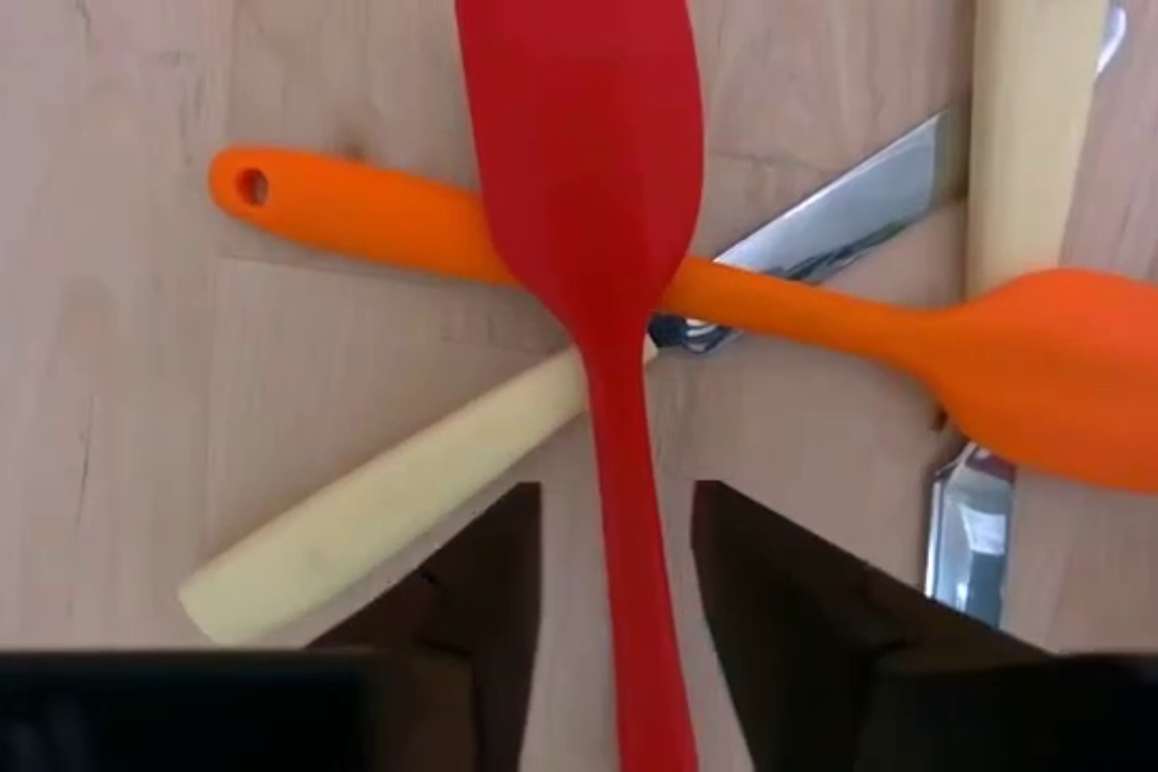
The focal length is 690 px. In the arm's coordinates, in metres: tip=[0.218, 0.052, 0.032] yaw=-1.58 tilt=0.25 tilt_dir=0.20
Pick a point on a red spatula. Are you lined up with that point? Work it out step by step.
Red spatula: at (588, 172)
Spot straight below the gripper: (608, 475)
Offset right in the picture ≈ -0.004 m
Offset up in the picture ≈ 0.054 m
Picture right, in the arm's axes = (cos(yaw), sin(yaw)) = (cos(-1.58), sin(-1.58)) = (-0.009, -1.000)
Picture up, in the arm's axes = (-sin(yaw), cos(yaw)) = (1.000, -0.009)
Move = offset right × picture right + offset up × picture up = -0.004 × (-0.009, -1.000) + 0.054 × (1.000, -0.009) = (0.054, 0.004) m
New position = tip + move = (0.218, 0.052) + (0.054, 0.004) = (0.272, 0.056) m
Distance to move = √(0.054² + 0.004²) = 0.054 m
Lined up (within 0.02 m)? 0.054 ≥ 0.02, so no
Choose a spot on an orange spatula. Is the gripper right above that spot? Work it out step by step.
Orange spatula: at (1060, 374)
Spot straight below the gripper: (608, 475)
Offset right in the picture ≈ 0.087 m
Offset up in the picture ≈ 0.020 m
Picture right, in the arm's axes = (cos(yaw), sin(yaw)) = (cos(-1.58), sin(-1.58)) = (-0.009, -1.000)
Picture up, in the arm's axes = (-sin(yaw), cos(yaw)) = (1.000, -0.009)
Move = offset right × picture right + offset up × picture up = 0.087 × (-0.009, -1.000) + 0.020 × (1.000, -0.009) = (0.019, -0.087) m
New position = tip + move = (0.218, 0.052) + (0.019, -0.087) = (0.237, -0.035) m
Distance to move = √(0.019² + (-0.087)²) = 0.089 m
Lined up (within 0.02 m)? 0.089 ≥ 0.02, so no
